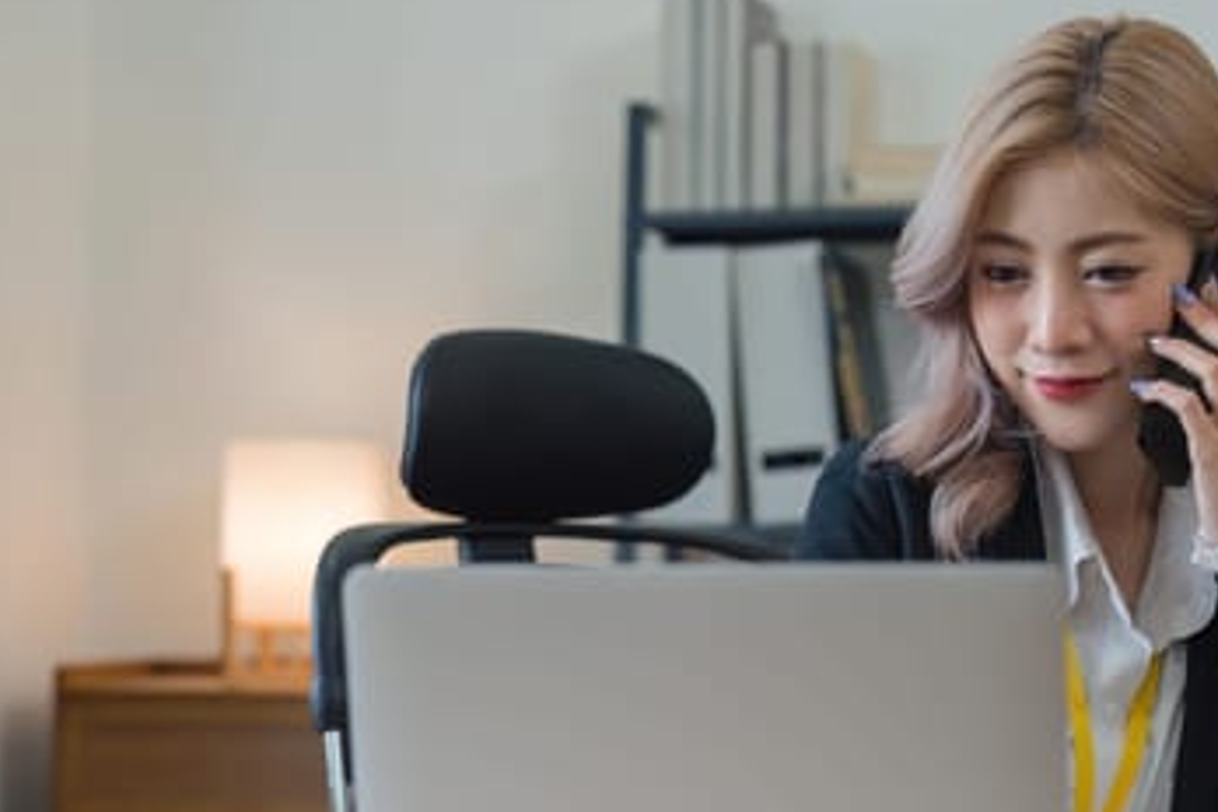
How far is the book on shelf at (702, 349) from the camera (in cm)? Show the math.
Endpoints: (680, 250), (693, 521)
Actual size ≈ 35.9 cm
Apparent size = √((693 − 680)² + (521 − 250)²) = 271 px
Focal length ≈ 2670 px
Distance = focal length × actual size / apparent size = 2670 × 35.9 / 271 = 353.7 cm
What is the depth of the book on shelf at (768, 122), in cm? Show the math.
Endpoints: (771, 38), (768, 206)
Actual size ≈ 23.0 cm
Apparent size = √((771 − 768)² + (206 − 38)²) = 168 px
Distance = focal length × actual size / apparent size = 2670 × 23.0 / 168 = 365.5 cm
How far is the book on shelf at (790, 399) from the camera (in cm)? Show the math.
Endpoints: (764, 246), (771, 517)
Actual size ≈ 35.5 cm
Apparent size = √((771 − 764)² + (517 − 246)²) = 271 px
Distance = focal length × actual size / apparent size = 2670 × 35.5 / 271 = 349.8 cm
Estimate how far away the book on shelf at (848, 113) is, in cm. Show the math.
Endpoints: (845, 43), (843, 203)
Actual size ≈ 21.8 cm
Apparent size = √((845 − 843)² + (203 − 43)²) = 160 px
Distance = focal length × actual size / apparent size = 2670 × 21.8 / 160 = 363.8 cm
